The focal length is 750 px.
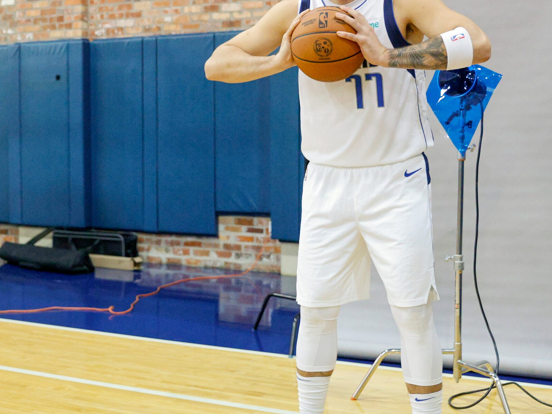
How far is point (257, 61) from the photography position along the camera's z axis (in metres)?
2.21

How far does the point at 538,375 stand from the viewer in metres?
3.35

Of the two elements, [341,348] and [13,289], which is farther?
[13,289]

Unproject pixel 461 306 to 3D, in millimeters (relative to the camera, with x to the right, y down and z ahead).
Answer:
(827, 444, 3315)

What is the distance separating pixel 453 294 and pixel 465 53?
1861 millimetres

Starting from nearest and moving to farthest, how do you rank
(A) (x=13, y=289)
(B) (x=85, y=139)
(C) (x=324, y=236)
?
(C) (x=324, y=236) → (A) (x=13, y=289) → (B) (x=85, y=139)

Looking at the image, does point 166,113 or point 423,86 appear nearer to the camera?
point 423,86

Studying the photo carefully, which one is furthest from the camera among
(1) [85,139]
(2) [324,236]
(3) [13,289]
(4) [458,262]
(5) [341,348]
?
(1) [85,139]

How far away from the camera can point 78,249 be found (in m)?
6.57

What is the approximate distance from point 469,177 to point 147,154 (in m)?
3.56

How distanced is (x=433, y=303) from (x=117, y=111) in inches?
153

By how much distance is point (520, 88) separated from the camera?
350 cm

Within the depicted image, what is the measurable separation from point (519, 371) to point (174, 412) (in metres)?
1.58

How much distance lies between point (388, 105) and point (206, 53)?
13.9ft

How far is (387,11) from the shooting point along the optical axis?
7.04ft

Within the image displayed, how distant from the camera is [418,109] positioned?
7.16ft

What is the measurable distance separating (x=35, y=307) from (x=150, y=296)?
0.79 metres

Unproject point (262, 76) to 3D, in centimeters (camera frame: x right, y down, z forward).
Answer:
(-4, -38, 217)

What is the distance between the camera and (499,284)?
3.57 meters

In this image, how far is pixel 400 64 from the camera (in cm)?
201

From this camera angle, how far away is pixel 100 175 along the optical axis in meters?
6.73

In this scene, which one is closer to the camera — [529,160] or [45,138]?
[529,160]

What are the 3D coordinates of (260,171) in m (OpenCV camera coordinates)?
(-0.13, -0.29, 6.12)
